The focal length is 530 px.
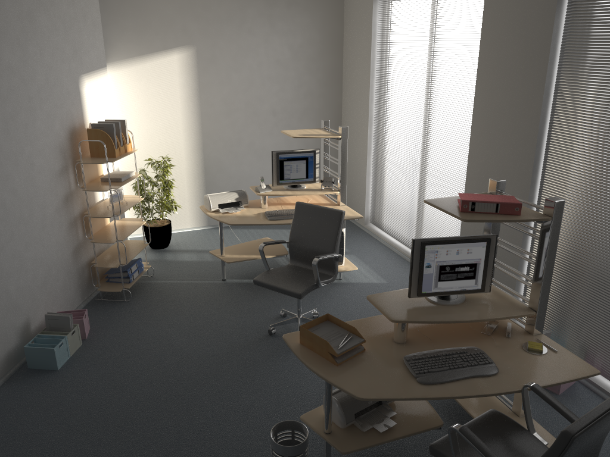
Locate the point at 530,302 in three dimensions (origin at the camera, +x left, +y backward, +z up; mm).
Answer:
(-1336, -3131, -439)

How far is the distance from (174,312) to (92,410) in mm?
1411

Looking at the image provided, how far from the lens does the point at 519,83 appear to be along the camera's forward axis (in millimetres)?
4152

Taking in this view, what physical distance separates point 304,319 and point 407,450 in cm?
159

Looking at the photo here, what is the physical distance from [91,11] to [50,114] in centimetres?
127

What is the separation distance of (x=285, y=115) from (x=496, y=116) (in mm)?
3243

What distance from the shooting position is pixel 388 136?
630cm

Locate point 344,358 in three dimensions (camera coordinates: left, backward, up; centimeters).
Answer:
(-22, -288, -71)

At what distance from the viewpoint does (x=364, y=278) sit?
5612 mm

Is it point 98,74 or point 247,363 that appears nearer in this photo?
point 247,363

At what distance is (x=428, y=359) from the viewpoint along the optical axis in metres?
2.86

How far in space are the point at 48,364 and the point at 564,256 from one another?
159 inches

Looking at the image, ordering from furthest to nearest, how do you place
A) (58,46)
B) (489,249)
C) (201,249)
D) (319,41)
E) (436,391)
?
(319,41) → (201,249) → (58,46) → (489,249) → (436,391)

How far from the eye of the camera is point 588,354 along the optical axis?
393cm

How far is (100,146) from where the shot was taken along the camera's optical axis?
481 centimetres

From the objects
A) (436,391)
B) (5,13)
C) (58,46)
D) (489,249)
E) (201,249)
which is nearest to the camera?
(436,391)

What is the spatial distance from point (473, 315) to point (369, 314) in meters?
1.89

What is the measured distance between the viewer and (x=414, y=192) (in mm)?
5908

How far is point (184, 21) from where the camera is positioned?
6.23 metres

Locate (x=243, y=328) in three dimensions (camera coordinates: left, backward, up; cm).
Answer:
(54, -465, -88)

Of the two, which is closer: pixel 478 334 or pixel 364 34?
pixel 478 334

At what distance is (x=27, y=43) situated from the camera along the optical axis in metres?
4.09
